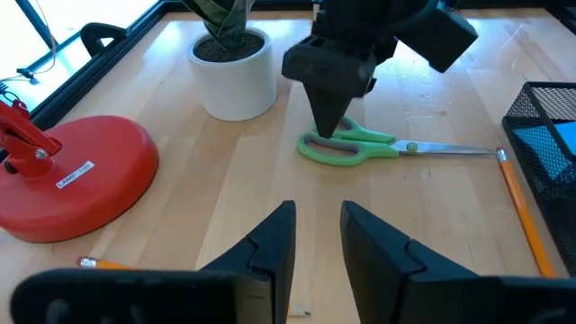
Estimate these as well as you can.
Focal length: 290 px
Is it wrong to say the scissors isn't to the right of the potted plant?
yes
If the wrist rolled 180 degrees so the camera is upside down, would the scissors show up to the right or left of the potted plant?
left
